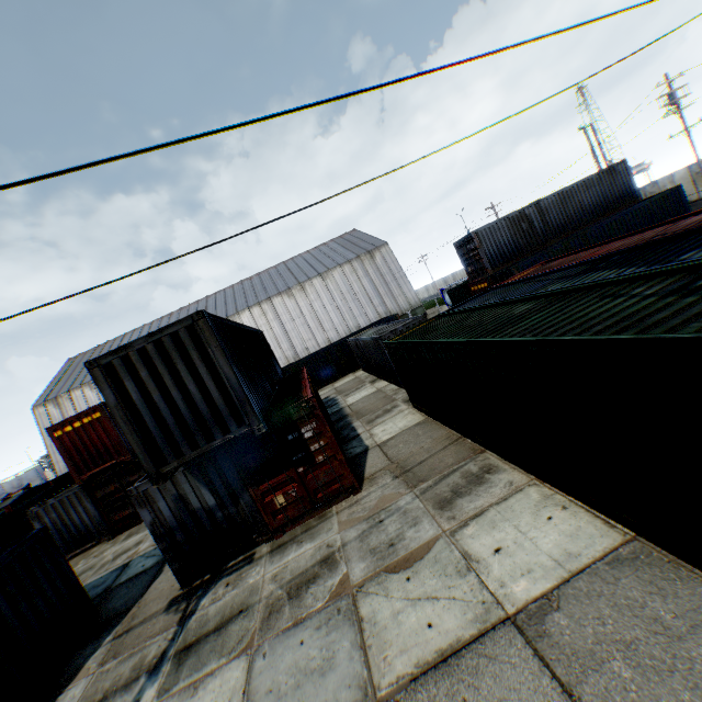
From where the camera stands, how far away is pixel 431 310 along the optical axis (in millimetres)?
47844

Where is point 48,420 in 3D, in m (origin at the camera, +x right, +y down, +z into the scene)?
(-35.46, 8.17, 41.19)

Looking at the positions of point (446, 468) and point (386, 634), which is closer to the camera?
point (386, 634)

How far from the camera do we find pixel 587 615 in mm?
4211

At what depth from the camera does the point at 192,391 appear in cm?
758

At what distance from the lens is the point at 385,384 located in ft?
68.6

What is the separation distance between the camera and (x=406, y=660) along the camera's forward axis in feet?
15.4

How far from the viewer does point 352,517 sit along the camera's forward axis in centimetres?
871

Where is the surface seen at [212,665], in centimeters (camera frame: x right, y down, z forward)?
(-246, 558, 623)

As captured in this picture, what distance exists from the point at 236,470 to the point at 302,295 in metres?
37.5

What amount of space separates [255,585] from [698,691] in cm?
744

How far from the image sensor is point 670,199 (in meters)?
21.2

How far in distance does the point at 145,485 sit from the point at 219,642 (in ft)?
13.7

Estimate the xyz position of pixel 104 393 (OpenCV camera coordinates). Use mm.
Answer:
(-5133, 880, 7316)

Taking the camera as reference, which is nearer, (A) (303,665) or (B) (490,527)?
(A) (303,665)

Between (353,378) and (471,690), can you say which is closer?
(471,690)

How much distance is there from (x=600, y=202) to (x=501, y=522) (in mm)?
25575

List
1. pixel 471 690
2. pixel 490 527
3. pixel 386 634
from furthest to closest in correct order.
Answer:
pixel 490 527, pixel 386 634, pixel 471 690

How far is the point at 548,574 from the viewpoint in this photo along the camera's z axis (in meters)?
4.93

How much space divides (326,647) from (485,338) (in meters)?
5.74

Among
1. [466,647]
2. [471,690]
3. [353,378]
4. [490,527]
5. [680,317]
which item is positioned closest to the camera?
[680,317]

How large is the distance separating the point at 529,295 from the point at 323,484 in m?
7.31

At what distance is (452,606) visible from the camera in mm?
5156
